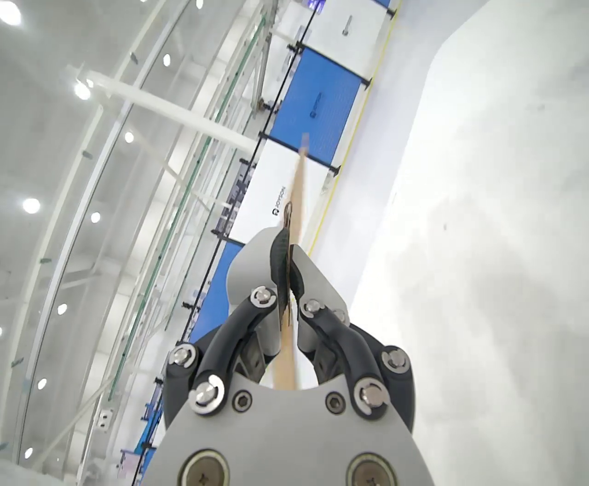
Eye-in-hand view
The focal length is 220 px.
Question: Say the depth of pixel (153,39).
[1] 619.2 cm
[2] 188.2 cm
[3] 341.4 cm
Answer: 3

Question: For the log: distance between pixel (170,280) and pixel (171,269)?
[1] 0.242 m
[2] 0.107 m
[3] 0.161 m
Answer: 1

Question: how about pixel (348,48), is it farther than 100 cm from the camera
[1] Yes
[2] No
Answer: 1

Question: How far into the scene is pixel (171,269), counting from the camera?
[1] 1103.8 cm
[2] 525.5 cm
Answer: 2

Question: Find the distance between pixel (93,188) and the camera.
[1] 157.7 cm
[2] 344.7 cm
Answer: 2

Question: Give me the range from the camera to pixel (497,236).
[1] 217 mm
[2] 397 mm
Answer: 1

